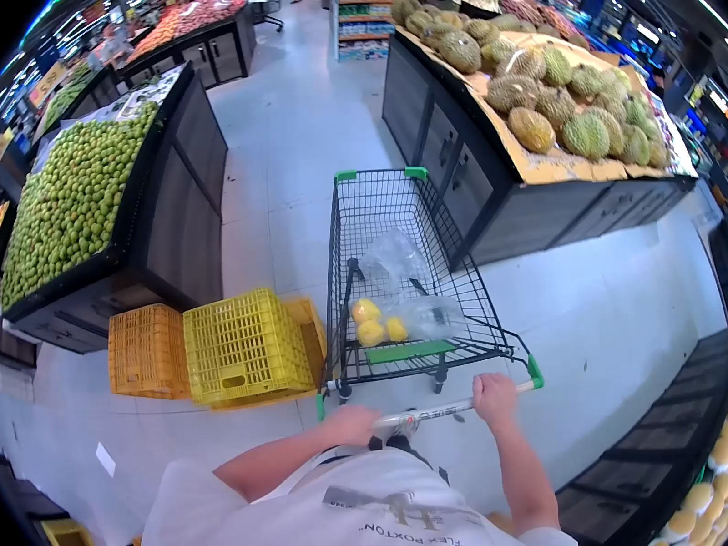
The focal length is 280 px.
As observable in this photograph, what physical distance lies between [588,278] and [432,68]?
1805 mm

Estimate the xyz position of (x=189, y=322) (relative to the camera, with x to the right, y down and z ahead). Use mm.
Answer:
(-683, 187, 930)

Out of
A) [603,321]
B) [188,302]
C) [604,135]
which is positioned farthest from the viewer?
[603,321]

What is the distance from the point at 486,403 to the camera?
0.493 metres

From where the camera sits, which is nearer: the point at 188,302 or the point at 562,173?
the point at 562,173

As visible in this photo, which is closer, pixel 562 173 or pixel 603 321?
pixel 562 173

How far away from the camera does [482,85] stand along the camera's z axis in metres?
1.084

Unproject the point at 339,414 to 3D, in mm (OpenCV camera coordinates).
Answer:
(-48, 258, 469)

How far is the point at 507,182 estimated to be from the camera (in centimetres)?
95.1

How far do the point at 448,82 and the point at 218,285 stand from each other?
1.707 metres

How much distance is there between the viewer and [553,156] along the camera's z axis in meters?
0.815

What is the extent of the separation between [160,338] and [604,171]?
6.699ft

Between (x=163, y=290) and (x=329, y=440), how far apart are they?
0.959 metres

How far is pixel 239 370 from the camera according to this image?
85.0cm

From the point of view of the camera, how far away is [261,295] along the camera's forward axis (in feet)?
3.189

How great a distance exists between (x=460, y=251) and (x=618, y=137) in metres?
1.097

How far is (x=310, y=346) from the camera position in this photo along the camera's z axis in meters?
1.571

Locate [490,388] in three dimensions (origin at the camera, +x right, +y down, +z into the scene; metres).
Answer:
(0.259, 0.240, 0.505)

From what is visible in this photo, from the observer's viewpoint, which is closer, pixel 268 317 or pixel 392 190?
pixel 268 317

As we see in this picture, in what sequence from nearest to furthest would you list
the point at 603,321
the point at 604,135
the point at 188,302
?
the point at 604,135 → the point at 188,302 → the point at 603,321

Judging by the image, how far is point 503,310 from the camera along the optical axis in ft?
5.088

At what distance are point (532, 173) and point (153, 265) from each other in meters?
1.416

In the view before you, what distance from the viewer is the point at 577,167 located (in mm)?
820
